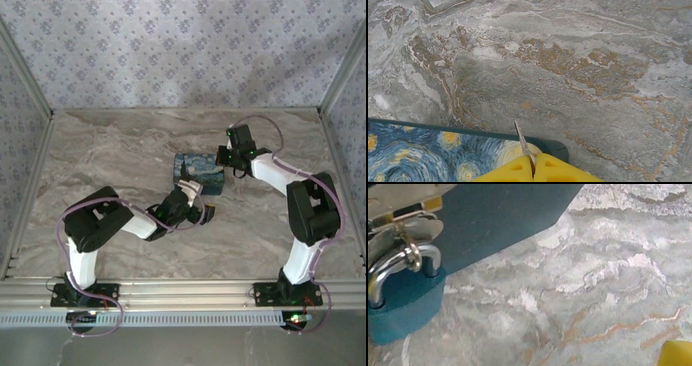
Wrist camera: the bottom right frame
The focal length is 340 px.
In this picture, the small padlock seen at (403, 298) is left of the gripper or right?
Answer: Left.
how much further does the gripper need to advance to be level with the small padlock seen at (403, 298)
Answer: 0.006 meters.
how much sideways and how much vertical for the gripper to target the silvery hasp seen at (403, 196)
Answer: 0.017 meters left, 0.050 meters up.
